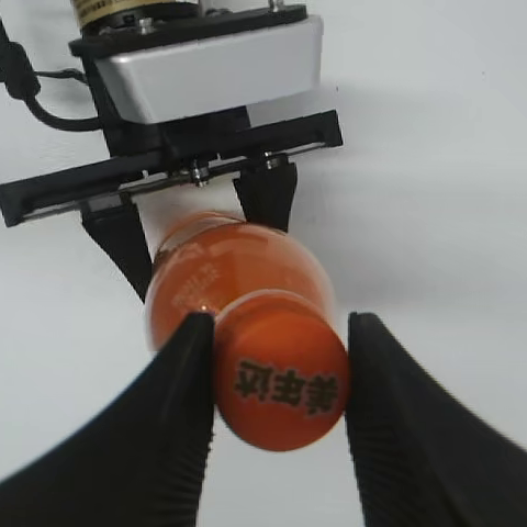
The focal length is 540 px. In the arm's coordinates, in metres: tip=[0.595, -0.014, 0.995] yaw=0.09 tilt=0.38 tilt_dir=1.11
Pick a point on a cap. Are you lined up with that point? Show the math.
Cap: pixel (280, 382)
Where the gripper would land: (283, 356)
Offset right in the picture ~ -0.004 m
Offset up in the picture ~ -0.001 m
Picture right, in the arm's axes = (cos(yaw), sin(yaw)) = (cos(0.09), sin(0.09)) = (0.996, 0.090)
Picture up, in the arm's axes = (-sin(yaw), cos(yaw)) = (-0.090, 0.996)
Move = offset right * picture right + offset up * picture up = -0.004 * (0.996, 0.090) + (-0.001) * (-0.090, 0.996) = (-0.004, -0.001) m
Target = tip + move = (0.595, -0.014) + (-0.004, -0.001) = (0.591, -0.015) m
Distance to move = sqrt((-0.004)**2 + (-0.001)**2) = 0.004 m
Lined up (within 0.02 m)? 0.004 < 0.02, so yes
